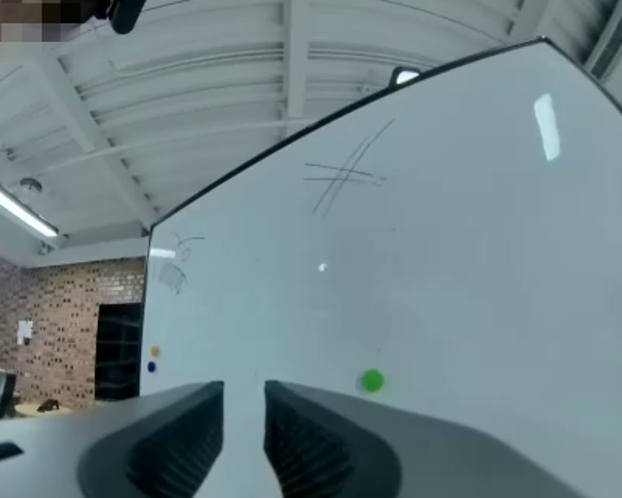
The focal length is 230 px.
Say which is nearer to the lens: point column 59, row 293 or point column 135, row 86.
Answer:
point column 135, row 86
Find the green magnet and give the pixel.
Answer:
column 371, row 379
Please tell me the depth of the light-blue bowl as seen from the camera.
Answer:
no light-blue bowl visible
